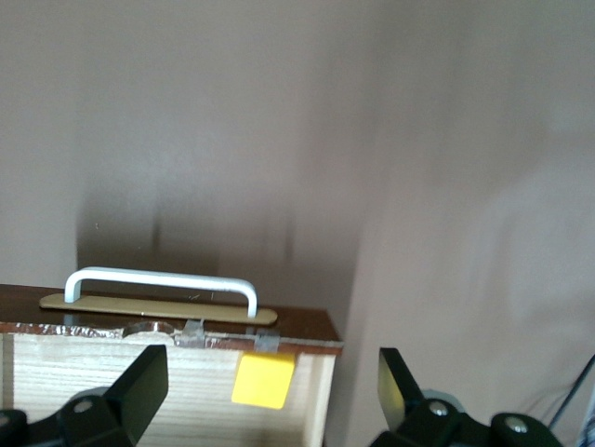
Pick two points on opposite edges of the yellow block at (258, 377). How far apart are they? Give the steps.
Real span ≈ 5.1 cm
Edges: (235, 374), (290, 383)
Apparent span = √((290 − 235)² + (383 − 374)²) = 56 px
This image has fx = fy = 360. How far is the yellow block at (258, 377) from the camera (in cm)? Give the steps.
Depth = focal length × real span / apparent span = 360 × 5.1 / 56 = 32.8 cm
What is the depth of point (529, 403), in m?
0.564
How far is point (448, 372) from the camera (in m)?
0.537
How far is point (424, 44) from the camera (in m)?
0.431
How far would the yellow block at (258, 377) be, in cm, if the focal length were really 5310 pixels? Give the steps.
Depth = focal length × real span / apparent span = 5310 × 5.1 / 56 = 483.6 cm
